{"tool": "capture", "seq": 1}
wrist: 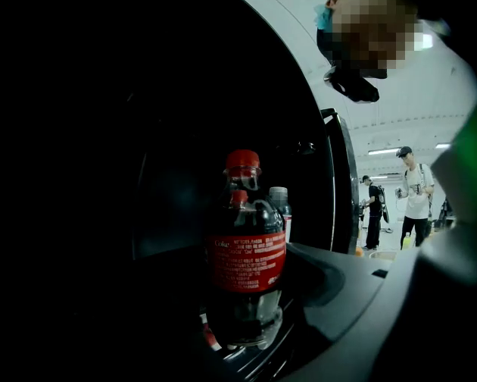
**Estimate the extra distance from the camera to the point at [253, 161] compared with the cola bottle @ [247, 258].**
3.0 centimetres.

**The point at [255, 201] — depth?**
7.8 centimetres.

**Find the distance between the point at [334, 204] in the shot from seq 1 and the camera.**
18.7 centimetres.

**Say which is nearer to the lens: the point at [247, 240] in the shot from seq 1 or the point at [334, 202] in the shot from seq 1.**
The point at [247, 240] in the shot from seq 1.

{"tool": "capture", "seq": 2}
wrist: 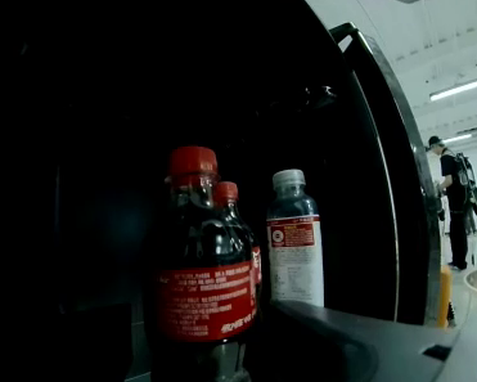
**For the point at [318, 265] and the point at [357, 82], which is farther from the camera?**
The point at [357, 82].

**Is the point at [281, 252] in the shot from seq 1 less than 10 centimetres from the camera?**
Yes.

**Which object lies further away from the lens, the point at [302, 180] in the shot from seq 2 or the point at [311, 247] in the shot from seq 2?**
The point at [302, 180] in the shot from seq 2.

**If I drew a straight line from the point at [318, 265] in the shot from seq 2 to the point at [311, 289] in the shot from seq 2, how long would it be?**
2.6 centimetres.

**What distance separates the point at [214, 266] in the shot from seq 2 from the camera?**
8.2 centimetres.

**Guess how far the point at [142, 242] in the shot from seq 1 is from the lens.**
20.9 centimetres.

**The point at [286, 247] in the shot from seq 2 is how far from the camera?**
21.4 centimetres.

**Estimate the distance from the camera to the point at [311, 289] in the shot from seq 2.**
19.7 centimetres.

